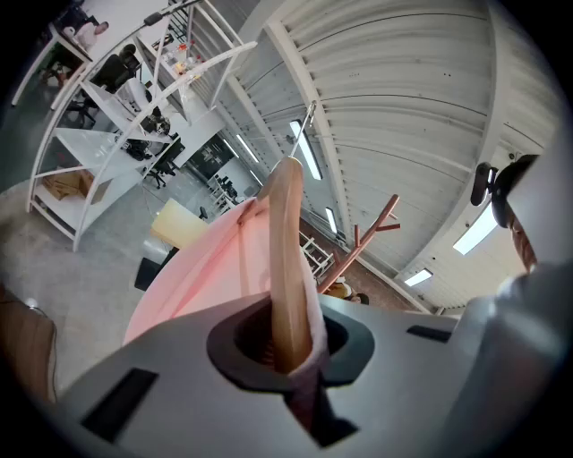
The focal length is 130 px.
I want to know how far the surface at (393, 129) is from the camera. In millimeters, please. 1088
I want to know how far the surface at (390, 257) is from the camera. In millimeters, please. 3243
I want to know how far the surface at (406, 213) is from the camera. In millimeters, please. 1835
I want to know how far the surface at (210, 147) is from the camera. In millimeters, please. 4657
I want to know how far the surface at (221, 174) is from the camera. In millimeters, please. 5424
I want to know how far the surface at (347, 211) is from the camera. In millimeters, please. 3453
